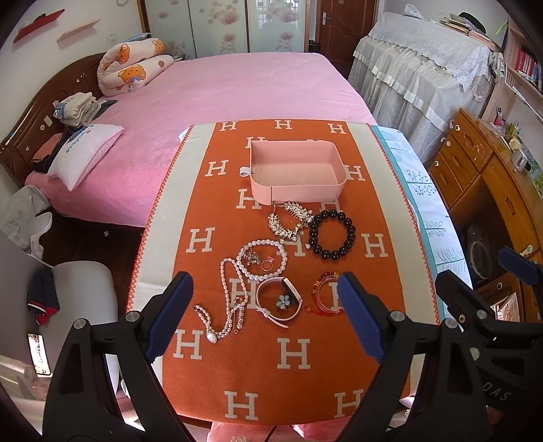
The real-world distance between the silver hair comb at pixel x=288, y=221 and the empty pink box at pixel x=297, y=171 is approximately 4.7 inches.
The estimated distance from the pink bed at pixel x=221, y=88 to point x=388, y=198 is 41.8 inches.
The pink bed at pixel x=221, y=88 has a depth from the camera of 40.1 inches.
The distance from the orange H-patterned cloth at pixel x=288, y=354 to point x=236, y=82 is 50.7 inches.
